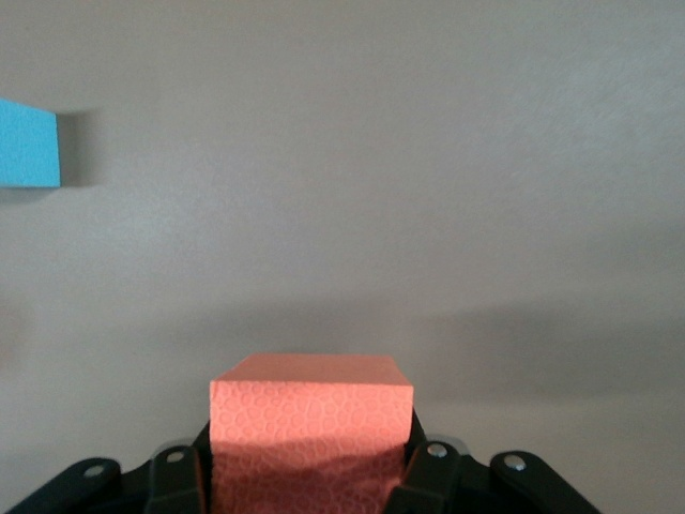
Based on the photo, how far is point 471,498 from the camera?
102mm

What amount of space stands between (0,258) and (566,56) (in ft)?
1.545

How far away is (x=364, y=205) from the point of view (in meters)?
0.296

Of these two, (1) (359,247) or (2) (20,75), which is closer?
(1) (359,247)

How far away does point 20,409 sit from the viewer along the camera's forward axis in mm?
372

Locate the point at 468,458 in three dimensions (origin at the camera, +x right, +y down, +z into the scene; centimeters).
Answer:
(3.7, 6.0, 12.3)

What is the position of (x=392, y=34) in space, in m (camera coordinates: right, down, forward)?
(0.032, -0.153, 0.281)

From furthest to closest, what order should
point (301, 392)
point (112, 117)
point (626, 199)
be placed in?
point (112, 117)
point (626, 199)
point (301, 392)

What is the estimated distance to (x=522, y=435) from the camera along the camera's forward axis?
0.957 ft

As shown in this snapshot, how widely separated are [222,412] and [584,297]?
0.251 metres

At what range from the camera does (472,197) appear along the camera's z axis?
28.2 cm

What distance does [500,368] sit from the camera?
0.290m

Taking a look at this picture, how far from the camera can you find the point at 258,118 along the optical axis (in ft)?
0.996

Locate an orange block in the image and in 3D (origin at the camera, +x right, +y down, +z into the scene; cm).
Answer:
[311, 427], at (-0.9, 4.8, 11.8)

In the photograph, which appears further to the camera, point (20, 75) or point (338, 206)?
point (20, 75)

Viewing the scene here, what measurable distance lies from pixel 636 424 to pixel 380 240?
0.213 metres

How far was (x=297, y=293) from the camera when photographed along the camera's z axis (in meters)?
0.312

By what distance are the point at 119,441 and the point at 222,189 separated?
0.784ft
